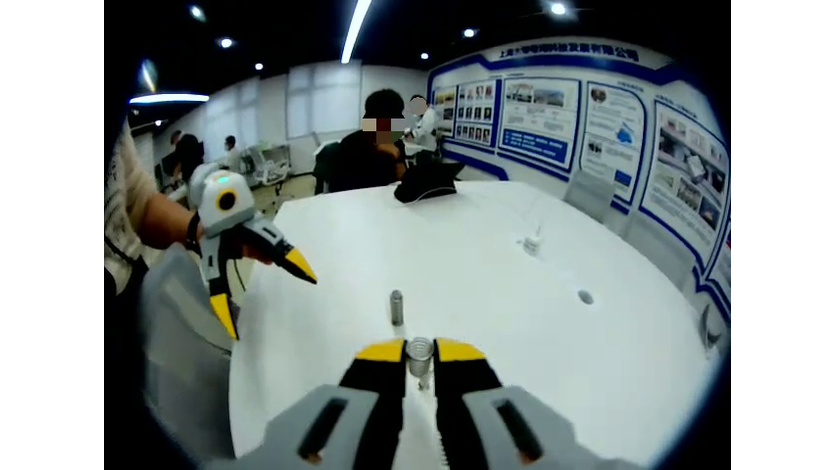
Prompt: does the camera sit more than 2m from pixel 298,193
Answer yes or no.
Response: Yes.

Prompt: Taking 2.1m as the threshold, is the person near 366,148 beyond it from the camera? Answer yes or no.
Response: No.

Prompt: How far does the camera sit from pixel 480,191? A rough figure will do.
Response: 0.78m.

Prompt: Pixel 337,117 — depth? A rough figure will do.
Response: 3.48m.

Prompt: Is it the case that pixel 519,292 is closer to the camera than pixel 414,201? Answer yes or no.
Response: Yes.

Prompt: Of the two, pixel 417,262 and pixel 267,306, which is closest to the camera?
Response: Pixel 267,306.

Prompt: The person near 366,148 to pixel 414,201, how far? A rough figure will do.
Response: 0.50m.

